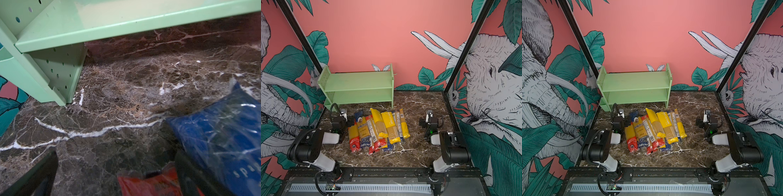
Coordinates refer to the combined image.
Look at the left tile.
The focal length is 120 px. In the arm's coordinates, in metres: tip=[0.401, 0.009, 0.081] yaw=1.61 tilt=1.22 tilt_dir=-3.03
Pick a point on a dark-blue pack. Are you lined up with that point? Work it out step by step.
Dark-blue pack: at (235, 142)
Spot straight below the gripper: (125, 174)
Error right in the picture: about 0.097 m
Error up in the picture: about 0.008 m
Picture right, in the arm's axes = (cos(yaw), sin(yaw)) = (cos(1.61), sin(1.61)) = (-0.039, 0.999)
Picture up, in the arm's axes = (-sin(yaw), cos(yaw)) = (-0.999, -0.039)
Move = error right * picture right + error up * picture up = 0.097 * (-0.039, 0.999) + 0.008 * (-0.999, -0.039) = (-0.012, 0.097) m
Target = tip + move = (0.401, 0.009) + (-0.012, 0.097) = (0.389, 0.106) m
Distance to move = sqrt((-0.012)^2 + 0.097^2) = 0.098 m
Lined up (within 0.02 m)? 0.098 >= 0.02, so no
